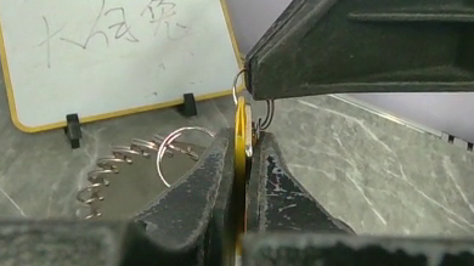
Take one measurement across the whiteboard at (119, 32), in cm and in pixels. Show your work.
Actual size ≈ 29.8 cm
Edge pixels: (1, 54), (227, 12)
Apparent size = √((227 − 1)² + (54 − 12)²) = 230 px
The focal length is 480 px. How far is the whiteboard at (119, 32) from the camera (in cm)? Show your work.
Distance = focal length × actual size / apparent size = 480 × 29.8 / 230 = 62.2 cm
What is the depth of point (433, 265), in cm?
3.3
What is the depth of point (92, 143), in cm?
58.6
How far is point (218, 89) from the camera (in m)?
0.658
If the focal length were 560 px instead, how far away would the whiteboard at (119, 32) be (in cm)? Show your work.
Distance = focal length × actual size / apparent size = 560 × 29.8 / 230 = 72.6 cm
